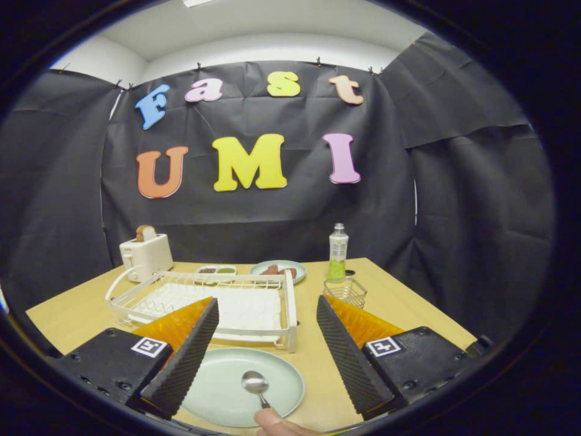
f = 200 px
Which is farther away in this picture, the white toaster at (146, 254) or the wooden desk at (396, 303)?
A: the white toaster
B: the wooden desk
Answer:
A
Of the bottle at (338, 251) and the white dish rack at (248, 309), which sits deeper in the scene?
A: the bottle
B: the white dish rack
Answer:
A
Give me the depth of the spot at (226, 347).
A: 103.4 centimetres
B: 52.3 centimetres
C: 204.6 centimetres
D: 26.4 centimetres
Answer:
D
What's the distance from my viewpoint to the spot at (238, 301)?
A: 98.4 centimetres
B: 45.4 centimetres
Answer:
B
